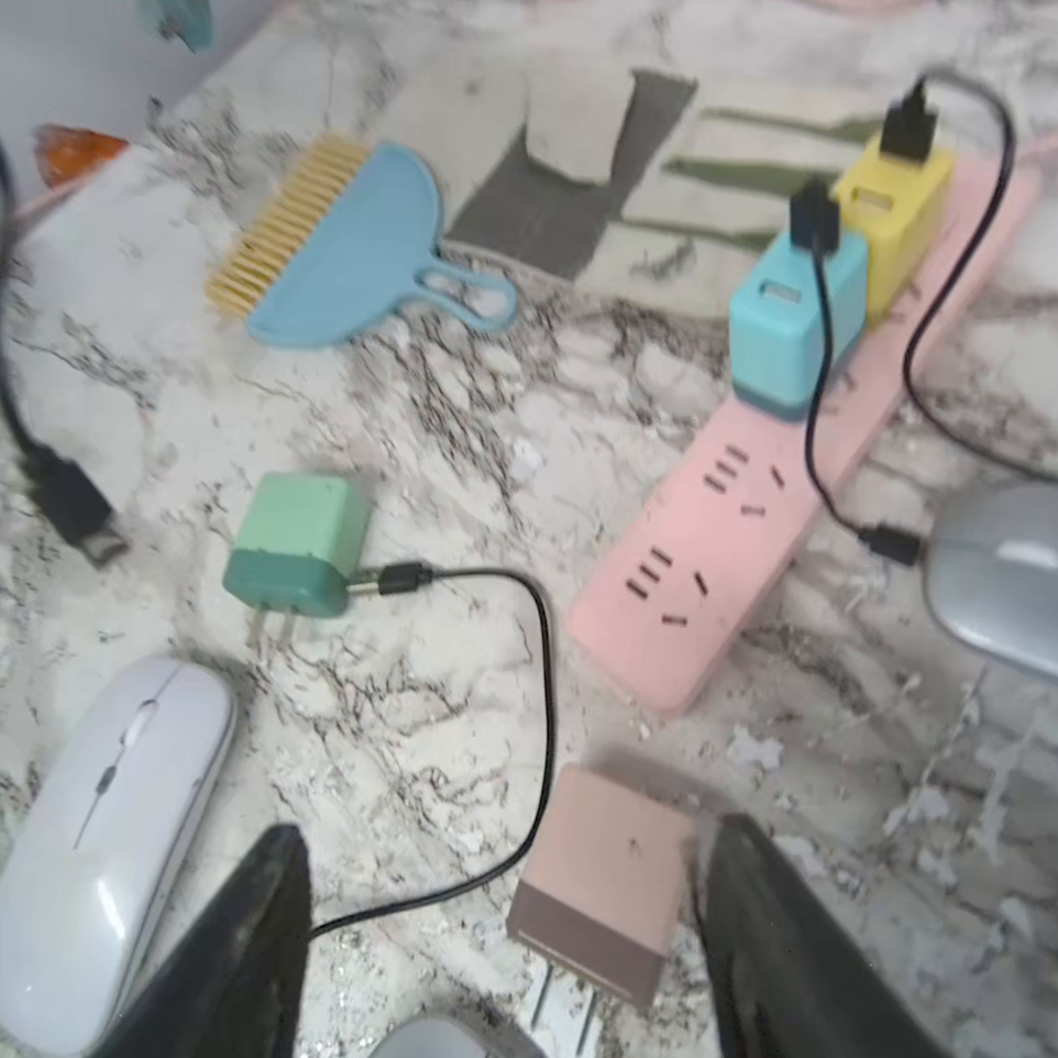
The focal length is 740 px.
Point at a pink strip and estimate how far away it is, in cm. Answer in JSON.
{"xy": [718, 569], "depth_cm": 22.9}
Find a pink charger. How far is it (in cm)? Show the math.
Pixel: (603, 877)
Opposite edges: (529, 857), (678, 913)
Size in the image = sqrt((678 - 529)^2 + (913 - 857)^2) = 159 px
True size ≈ 4.1 cm
Depth = focal length * true size / size in the image = 740 * 4.1 / 159 = 19.1 cm
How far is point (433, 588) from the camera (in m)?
0.277
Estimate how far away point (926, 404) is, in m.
0.267
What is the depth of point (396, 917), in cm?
22.9
